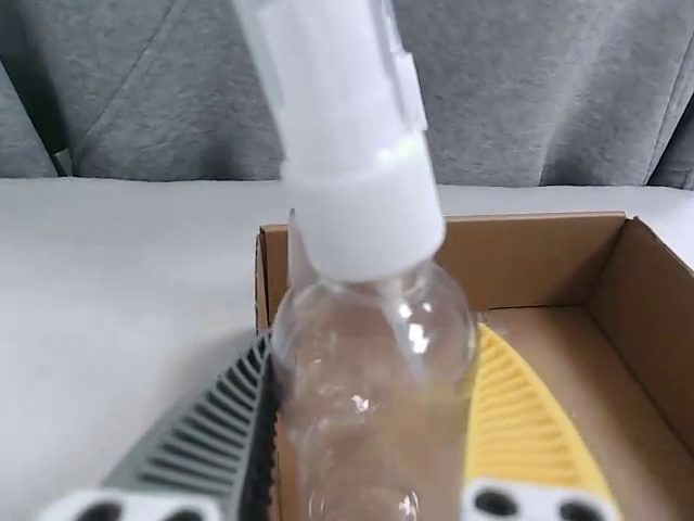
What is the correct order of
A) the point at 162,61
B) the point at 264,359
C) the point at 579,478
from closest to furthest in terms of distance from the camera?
the point at 579,478 < the point at 264,359 < the point at 162,61

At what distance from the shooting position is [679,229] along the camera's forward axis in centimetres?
31.6

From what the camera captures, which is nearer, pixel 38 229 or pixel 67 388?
pixel 67 388

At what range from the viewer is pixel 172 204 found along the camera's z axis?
12.67 inches

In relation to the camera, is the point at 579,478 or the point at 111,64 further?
the point at 111,64

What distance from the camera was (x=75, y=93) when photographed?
0.965 ft

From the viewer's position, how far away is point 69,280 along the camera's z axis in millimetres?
257

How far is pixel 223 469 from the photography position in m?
0.08

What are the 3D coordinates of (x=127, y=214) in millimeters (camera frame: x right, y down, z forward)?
(-140, -30, 310)

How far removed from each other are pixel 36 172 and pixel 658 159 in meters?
0.42

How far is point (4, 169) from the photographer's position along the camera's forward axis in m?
0.33

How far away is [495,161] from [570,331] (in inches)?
5.20

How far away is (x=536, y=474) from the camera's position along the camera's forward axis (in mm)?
81

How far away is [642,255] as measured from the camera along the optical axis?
0.21 meters

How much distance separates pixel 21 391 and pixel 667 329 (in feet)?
0.87

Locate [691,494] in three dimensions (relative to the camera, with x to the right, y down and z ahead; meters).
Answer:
(0.125, 0.084, 0.177)

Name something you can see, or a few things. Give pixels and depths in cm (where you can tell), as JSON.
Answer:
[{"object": "box", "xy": [542, 261], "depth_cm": 23.3}, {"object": "bottle", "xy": [374, 391]}]

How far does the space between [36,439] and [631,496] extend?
0.718 feet
